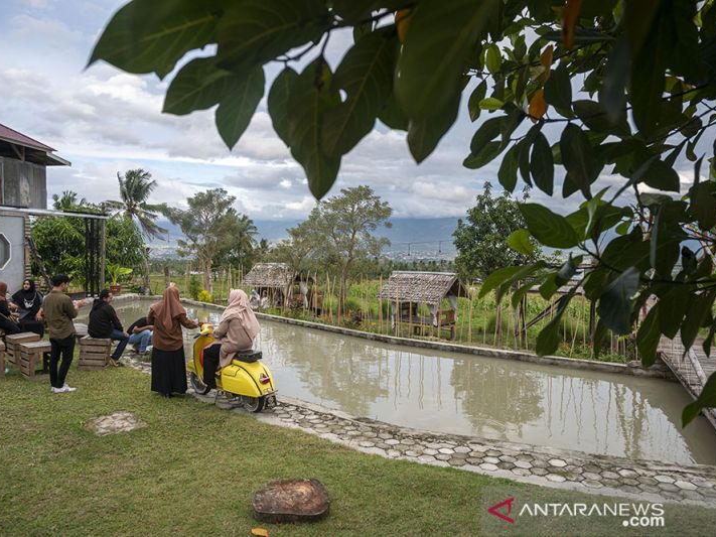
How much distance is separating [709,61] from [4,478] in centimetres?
419

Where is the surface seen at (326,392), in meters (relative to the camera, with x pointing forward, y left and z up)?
(6.81, 0.42, -1.67)

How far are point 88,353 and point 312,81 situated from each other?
683 centimetres

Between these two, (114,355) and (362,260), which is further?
(362,260)

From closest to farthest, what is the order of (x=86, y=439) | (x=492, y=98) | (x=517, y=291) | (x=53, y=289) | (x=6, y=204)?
(x=517, y=291) → (x=492, y=98) → (x=86, y=439) → (x=53, y=289) → (x=6, y=204)

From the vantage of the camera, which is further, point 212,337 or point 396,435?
point 212,337

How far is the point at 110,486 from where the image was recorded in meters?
3.24

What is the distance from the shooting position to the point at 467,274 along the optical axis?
523 inches

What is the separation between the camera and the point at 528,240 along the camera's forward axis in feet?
2.49

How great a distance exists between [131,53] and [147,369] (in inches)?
276

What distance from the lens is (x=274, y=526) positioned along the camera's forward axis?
2.82 meters

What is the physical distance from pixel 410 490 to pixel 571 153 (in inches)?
119

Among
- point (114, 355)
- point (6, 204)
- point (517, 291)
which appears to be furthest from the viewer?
point (6, 204)

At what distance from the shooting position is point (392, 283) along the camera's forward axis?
480 inches

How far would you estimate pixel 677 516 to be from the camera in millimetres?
2856

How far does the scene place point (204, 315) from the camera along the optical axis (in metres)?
14.8

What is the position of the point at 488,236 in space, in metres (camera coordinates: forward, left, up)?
(12.28, -3.19, 0.78)

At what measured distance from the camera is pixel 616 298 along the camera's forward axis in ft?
1.54

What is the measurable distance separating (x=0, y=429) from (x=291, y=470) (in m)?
2.54

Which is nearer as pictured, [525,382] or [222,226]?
[525,382]

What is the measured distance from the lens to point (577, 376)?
789 centimetres

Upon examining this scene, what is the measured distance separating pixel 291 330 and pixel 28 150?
28.6 feet

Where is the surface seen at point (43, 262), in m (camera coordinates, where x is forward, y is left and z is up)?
(16.34, 10.16, 0.19)
